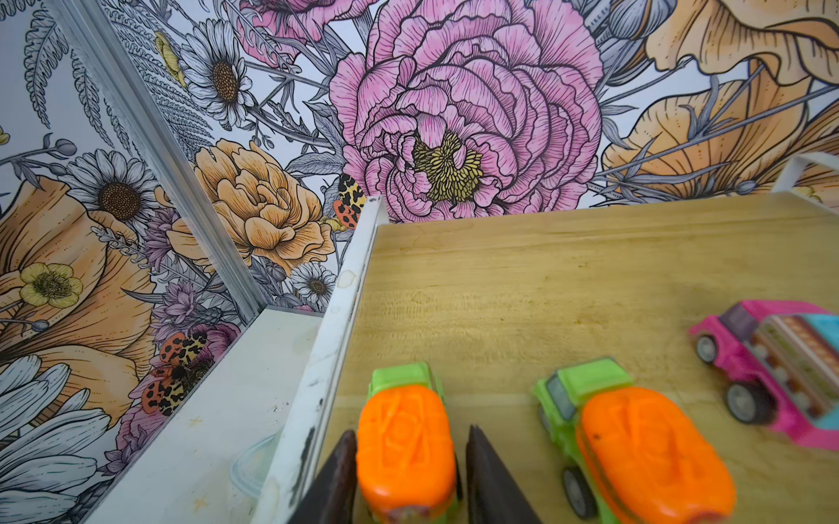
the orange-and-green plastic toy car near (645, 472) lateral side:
Right.
